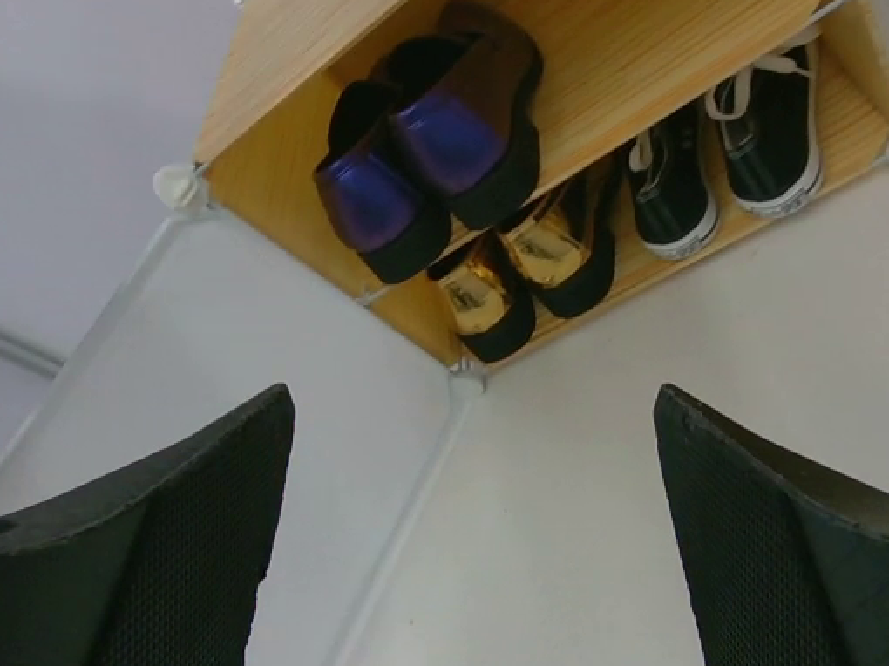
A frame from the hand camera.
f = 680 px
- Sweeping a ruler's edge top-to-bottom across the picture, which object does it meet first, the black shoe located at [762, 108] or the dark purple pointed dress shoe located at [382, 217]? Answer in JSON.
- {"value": "the black shoe"}
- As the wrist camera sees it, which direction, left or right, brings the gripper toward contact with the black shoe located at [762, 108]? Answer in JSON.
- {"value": "right"}
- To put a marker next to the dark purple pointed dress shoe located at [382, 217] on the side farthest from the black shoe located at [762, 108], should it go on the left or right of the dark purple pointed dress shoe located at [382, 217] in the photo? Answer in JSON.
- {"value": "left"}
